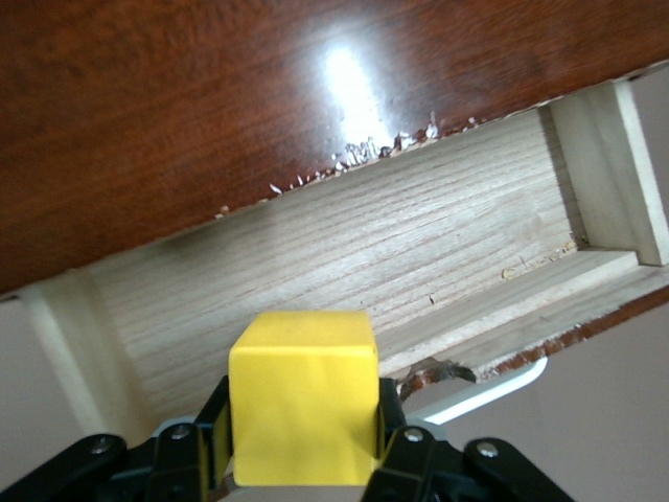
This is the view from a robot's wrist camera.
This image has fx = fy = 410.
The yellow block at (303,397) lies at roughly 13.3 centimetres from the camera.
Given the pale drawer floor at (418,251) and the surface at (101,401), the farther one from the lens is the pale drawer floor at (418,251).
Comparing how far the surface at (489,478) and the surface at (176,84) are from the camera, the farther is the surface at (176,84).
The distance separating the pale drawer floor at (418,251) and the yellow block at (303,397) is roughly 14.9 centimetres.
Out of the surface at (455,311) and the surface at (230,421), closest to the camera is the surface at (230,421).
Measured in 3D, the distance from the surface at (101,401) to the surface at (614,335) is 45.9 centimetres.
